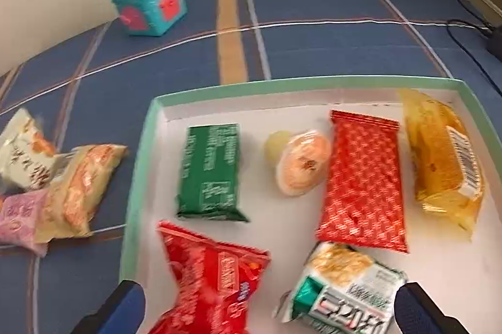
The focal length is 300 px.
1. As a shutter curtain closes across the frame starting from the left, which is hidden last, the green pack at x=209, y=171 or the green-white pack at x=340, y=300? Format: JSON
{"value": "the green-white pack"}
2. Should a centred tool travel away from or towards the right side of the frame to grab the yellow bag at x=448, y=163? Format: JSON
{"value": "towards"}
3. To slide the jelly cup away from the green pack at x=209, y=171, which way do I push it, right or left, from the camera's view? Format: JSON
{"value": "right"}
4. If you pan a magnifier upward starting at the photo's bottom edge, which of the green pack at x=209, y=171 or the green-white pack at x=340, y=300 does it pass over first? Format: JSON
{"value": "the green-white pack"}
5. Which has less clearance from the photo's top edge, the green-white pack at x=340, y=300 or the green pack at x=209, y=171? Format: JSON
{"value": "the green pack"}
